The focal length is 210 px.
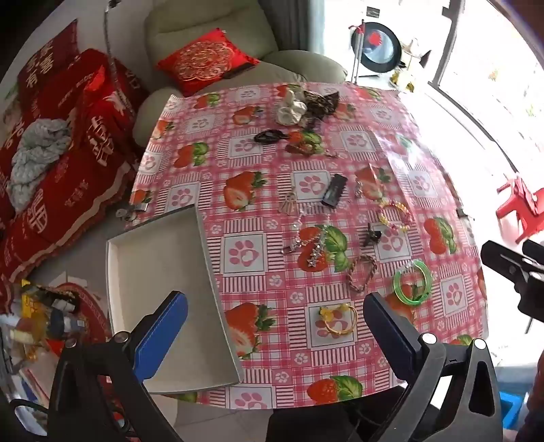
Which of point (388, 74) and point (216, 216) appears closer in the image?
point (216, 216)

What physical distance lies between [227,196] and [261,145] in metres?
0.143

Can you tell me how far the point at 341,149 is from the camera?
41.6 cm

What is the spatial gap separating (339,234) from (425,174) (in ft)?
0.929

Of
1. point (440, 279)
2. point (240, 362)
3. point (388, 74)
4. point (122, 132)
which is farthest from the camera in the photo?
point (388, 74)

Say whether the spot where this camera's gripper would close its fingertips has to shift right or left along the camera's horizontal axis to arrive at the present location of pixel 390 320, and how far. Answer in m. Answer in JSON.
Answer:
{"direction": "right", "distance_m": 0.054}

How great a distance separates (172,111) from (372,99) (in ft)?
2.031

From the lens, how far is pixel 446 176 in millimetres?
378

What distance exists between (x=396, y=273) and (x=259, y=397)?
294 mm

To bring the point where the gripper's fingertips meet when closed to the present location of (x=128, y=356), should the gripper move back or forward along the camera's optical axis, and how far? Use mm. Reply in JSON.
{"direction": "back", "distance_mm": 73}

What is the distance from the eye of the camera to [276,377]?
25.5 centimetres

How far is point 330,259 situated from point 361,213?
104 millimetres

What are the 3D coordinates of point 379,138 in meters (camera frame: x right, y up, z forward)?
(0.257, 0.229, 0.427)

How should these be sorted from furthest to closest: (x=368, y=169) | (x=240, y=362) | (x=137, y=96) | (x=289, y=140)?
(x=137, y=96) > (x=289, y=140) > (x=368, y=169) > (x=240, y=362)

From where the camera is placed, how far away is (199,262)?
0.326m

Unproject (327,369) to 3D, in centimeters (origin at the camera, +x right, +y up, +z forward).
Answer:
(7.9, -20.2, 25.4)

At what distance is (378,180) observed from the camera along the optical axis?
37.6cm

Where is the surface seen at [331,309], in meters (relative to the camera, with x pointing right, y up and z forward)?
(0.085, -0.115, 0.289)

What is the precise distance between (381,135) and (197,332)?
571mm

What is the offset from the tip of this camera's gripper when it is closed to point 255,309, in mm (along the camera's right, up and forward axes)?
(-28, -80, 168)

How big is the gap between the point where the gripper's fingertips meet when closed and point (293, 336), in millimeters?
192

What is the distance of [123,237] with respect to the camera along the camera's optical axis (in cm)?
33.4

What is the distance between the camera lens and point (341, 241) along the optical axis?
332mm

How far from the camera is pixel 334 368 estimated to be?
25.4 centimetres

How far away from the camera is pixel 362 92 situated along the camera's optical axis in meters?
0.518

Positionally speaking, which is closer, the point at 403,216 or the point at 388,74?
the point at 403,216

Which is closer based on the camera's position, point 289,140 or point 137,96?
point 289,140
